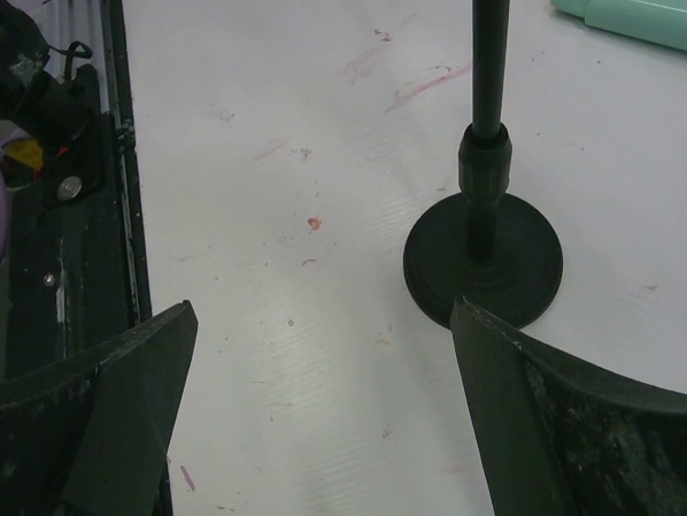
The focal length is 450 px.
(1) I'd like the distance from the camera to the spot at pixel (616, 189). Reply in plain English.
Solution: From the viewpoint of this photo, the spot at pixel (616, 189) is 32.6 centimeters away.
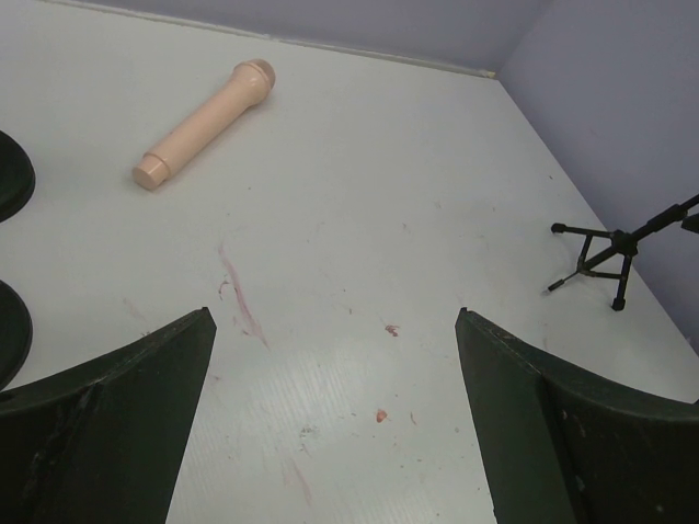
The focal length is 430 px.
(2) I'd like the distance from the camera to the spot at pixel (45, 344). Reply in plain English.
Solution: From the viewpoint of this photo, the spot at pixel (45, 344) is 30.9 centimeters away.
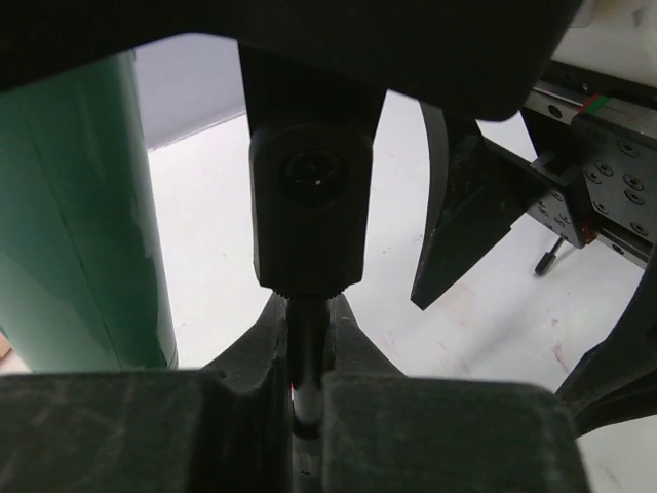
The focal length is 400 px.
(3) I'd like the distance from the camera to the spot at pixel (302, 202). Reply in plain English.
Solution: From the viewpoint of this photo, the spot at pixel (302, 202) is 8.0 centimeters away.
